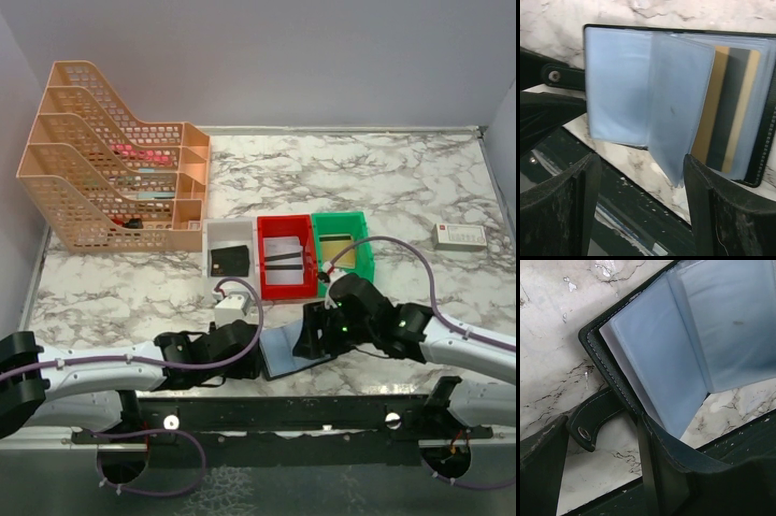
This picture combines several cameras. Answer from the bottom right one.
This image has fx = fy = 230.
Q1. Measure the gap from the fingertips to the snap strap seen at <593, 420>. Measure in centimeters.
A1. 0.7 cm

